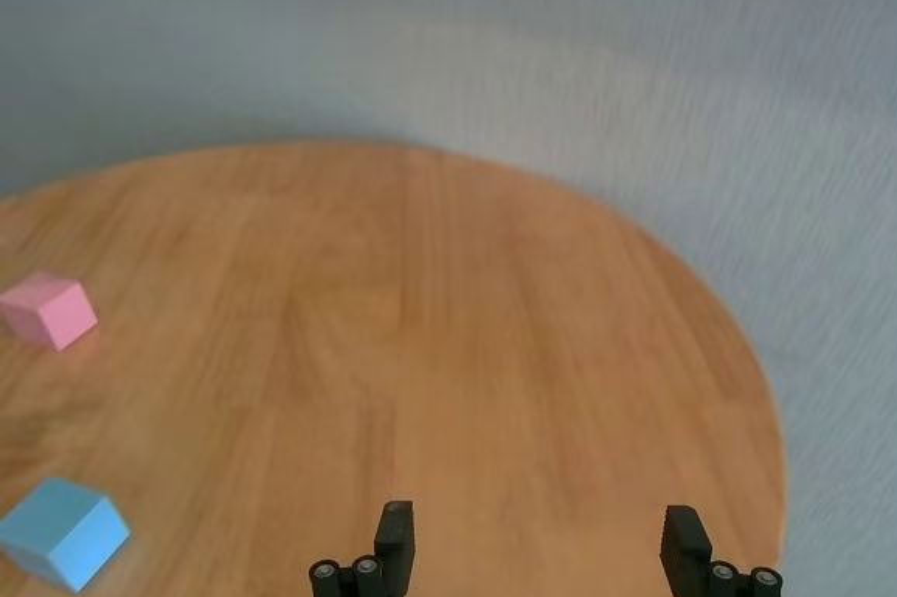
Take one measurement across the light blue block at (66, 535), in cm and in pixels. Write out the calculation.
Real size ≈ 4.1 cm
Opposite edges: (27, 496), (99, 568)
Apparent size = √((99 - 27)² + (568 - 496)²) = 102 px
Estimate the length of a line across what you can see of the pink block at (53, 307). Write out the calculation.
Real size ≈ 4.5 cm
Opposite edges: (15, 333), (81, 289)
Apparent size = √((81 - 15)² + (333 - 289)²) = 79 px
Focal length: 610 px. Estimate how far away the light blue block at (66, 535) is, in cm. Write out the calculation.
Distance from the camera = focal length × real size / apparent size = 610 × 4.1 / 102 = 24.5 cm
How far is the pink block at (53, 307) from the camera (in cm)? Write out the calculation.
Distance from the camera = focal length × real size / apparent size = 610 × 4.5 / 79 = 34.7 cm
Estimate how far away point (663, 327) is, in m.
0.419
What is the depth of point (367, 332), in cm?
39.2
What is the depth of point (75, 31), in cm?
69.5
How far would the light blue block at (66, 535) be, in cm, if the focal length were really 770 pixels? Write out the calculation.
Distance from the camera = focal length × real size / apparent size = 770 × 4.1 / 102 = 31.0 cm
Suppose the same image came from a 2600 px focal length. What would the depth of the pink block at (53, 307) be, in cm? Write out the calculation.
Distance from the camera = focal length × real size / apparent size = 2600 × 4.5 / 79 = 148.1 cm
